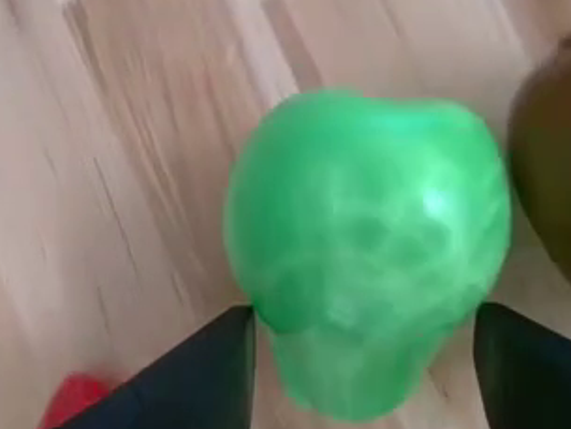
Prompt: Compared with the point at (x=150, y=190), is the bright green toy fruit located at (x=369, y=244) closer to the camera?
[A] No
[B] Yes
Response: [B]

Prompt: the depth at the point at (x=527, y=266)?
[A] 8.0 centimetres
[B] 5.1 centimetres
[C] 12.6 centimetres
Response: [C]

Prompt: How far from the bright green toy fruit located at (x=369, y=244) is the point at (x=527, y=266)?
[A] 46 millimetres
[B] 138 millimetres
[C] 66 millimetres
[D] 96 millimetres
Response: [A]

